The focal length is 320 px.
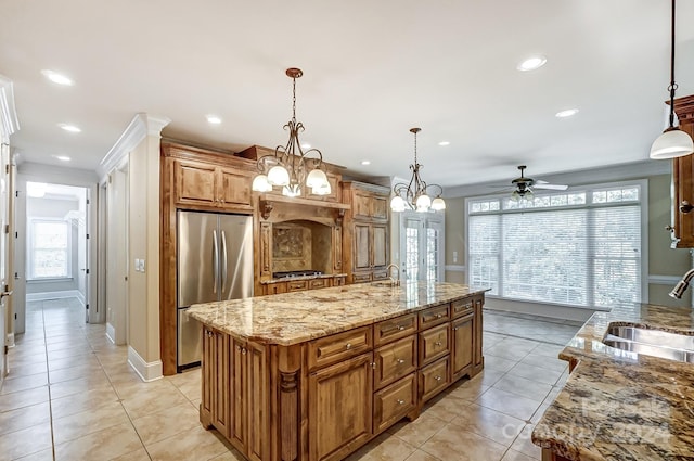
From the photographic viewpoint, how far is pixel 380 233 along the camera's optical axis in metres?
5.94

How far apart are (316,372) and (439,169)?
4.57m

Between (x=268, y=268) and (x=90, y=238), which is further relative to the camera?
(x=90, y=238)

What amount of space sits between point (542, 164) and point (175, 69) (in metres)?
5.33

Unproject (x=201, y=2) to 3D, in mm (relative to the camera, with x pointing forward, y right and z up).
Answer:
(1674, -759, 1186)

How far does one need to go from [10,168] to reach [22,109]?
1541 mm

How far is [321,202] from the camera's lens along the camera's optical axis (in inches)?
191

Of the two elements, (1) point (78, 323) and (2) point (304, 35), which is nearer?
(2) point (304, 35)

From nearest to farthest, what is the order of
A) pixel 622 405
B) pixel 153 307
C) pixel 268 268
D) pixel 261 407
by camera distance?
pixel 622 405 < pixel 261 407 < pixel 153 307 < pixel 268 268

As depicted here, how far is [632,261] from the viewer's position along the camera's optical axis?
5.25m

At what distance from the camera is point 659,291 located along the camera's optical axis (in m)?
5.04

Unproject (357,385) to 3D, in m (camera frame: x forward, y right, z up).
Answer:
(2.08, 0.07, -1.01)

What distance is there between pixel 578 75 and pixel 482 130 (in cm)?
126

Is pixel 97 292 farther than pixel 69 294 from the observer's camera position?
No

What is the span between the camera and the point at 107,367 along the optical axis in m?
3.66

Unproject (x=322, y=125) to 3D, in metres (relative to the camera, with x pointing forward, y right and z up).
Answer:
(3.45, -0.26, 1.13)

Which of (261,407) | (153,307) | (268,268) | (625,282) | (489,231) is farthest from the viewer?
(489,231)

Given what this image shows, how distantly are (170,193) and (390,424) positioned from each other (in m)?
3.08

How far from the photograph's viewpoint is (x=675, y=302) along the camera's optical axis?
4.89 metres

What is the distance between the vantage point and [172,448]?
2223 mm

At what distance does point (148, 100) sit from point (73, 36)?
0.89m

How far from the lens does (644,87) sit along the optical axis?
259 centimetres

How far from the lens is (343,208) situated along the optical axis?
17.1ft
